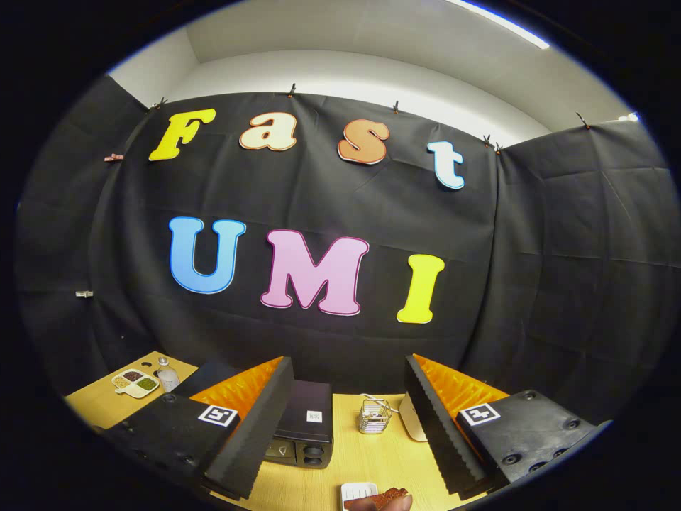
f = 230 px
Question: How far from the camera would you say the toaster oven seen at (304,431) is in inches?
Answer: 11.0 inches.

Question: Looking at this photo, what's the depth of pixel (527,369) in inches?
Answer: 23.9 inches.

Question: Is the separation between pixel (250,228) and the camera under 20 inches? True or false?
Answer: False.

Question: Distance of pixel (195,226) from the lens in inches?
Answer: 29.1 inches.

